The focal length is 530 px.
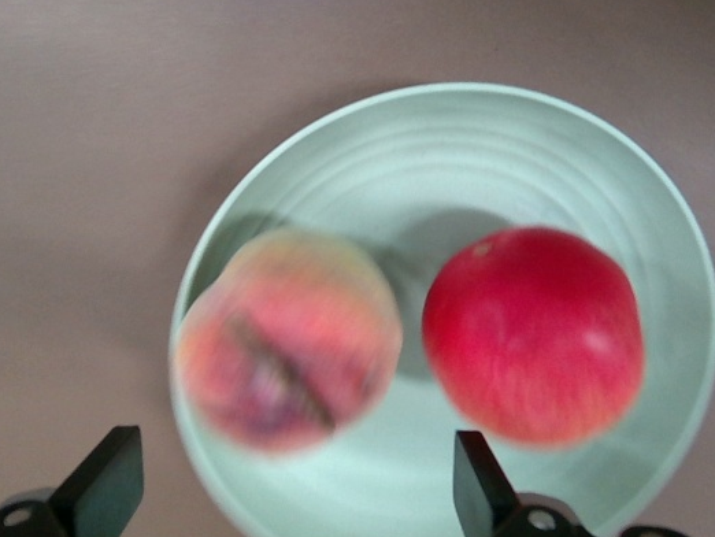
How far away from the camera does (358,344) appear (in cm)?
18.3

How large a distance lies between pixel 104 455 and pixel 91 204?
131 millimetres

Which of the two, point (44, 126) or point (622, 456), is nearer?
point (44, 126)

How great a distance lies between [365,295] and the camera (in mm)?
189

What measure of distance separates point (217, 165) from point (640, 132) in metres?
0.186

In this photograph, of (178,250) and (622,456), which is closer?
(178,250)

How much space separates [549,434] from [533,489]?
0.104 m

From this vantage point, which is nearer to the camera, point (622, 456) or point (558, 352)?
point (558, 352)

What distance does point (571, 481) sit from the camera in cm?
26.7

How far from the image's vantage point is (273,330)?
17.7 centimetres

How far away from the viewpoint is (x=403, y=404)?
0.257 m

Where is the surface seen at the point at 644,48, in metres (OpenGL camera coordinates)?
(0.122, 0.094, -0.226)

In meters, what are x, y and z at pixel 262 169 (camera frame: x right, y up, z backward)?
(-0.038, 0.039, -0.207)

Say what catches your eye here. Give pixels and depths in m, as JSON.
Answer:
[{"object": "green plate", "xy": [554, 144], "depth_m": 0.221}]

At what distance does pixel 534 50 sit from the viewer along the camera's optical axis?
8.77 inches

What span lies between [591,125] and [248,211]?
0.463 ft

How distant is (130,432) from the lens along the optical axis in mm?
143

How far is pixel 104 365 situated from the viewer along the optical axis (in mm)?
243
